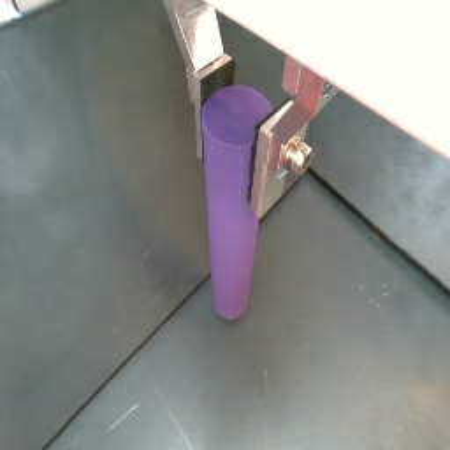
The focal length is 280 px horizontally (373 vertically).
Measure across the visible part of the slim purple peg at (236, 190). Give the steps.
Physical size ~ 16.0 cm
Edge pixels: (236, 87), (236, 317)
Apparent size = 317 - 87 = 230 px
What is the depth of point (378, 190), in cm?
30.0
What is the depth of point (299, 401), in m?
0.235
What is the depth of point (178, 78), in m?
0.249
